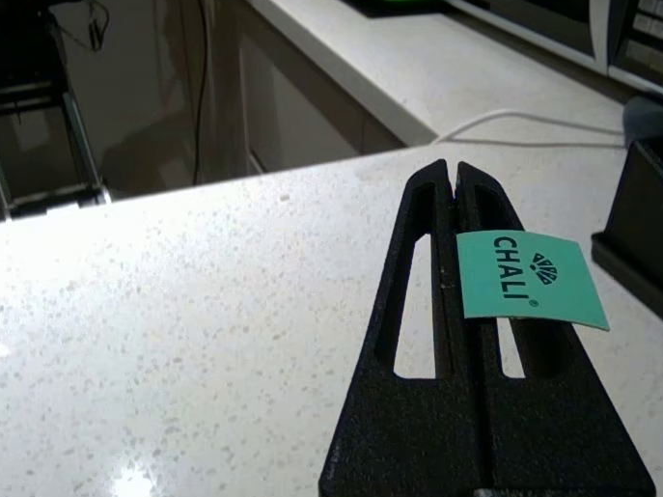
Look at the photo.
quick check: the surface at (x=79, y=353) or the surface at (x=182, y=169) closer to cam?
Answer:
surface at (x=79, y=353)
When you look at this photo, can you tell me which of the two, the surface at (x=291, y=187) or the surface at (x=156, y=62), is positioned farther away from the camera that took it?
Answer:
surface at (x=156, y=62)
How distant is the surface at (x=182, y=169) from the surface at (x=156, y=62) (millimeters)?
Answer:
294
